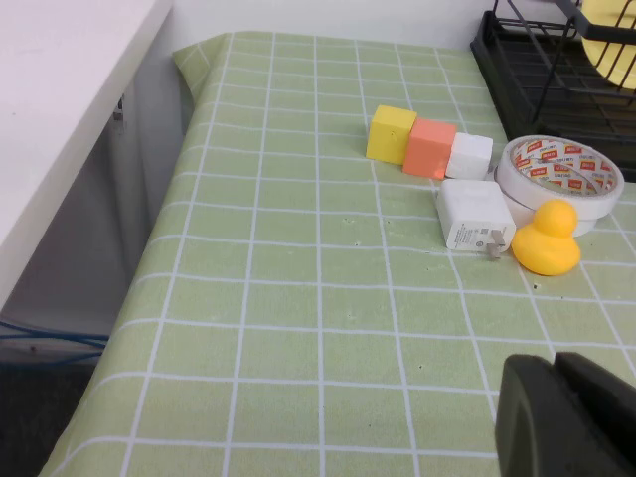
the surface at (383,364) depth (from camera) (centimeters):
36.0
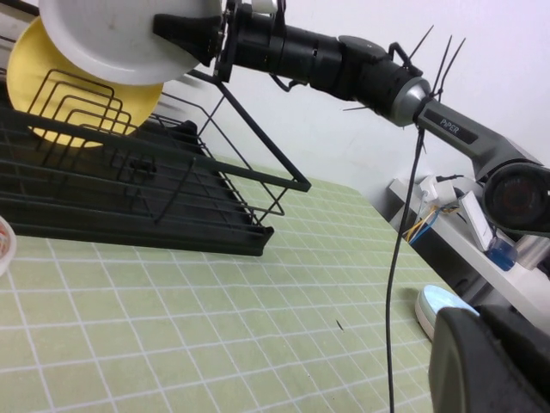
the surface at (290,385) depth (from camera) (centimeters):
56.5
